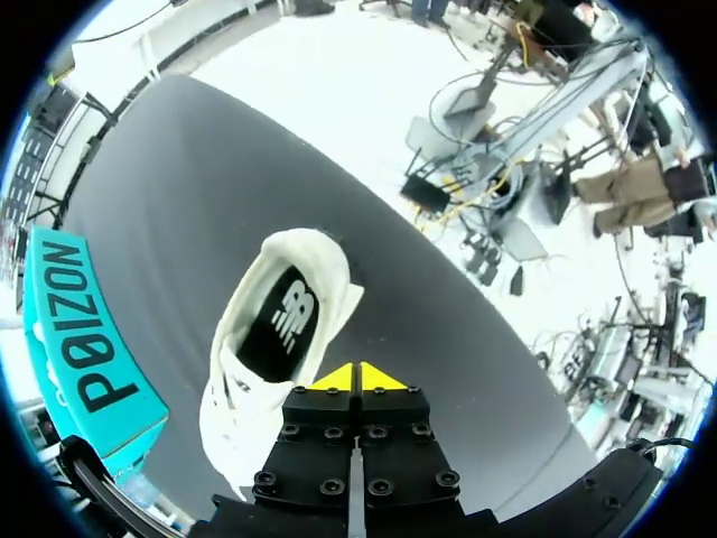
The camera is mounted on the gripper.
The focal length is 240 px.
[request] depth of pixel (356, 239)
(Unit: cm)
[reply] about 24.5 cm
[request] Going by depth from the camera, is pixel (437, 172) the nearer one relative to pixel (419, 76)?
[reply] yes
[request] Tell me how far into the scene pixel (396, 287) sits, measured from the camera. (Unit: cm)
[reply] about 24.3 cm
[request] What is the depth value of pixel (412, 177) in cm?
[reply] about 91.2 cm
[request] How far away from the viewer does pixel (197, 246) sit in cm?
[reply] about 23.4 cm
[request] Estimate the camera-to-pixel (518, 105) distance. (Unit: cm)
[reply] about 116.7 cm
